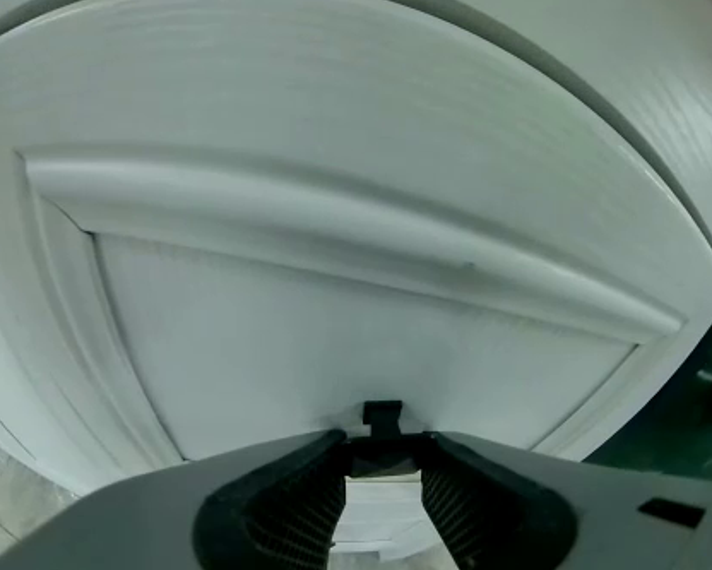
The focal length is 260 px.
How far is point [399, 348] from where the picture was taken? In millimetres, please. 86 mm
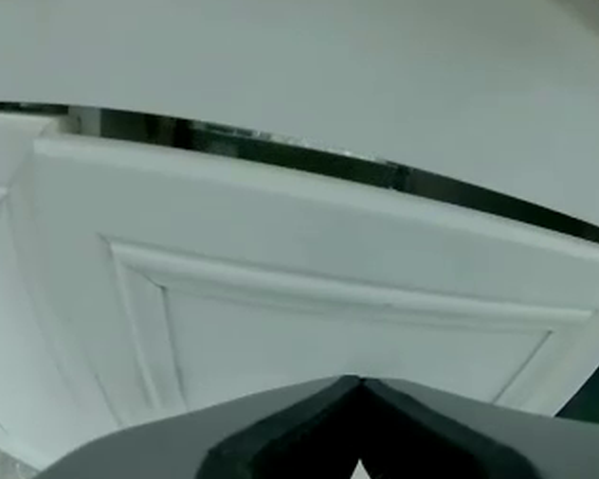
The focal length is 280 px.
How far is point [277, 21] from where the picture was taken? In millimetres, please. 98 mm
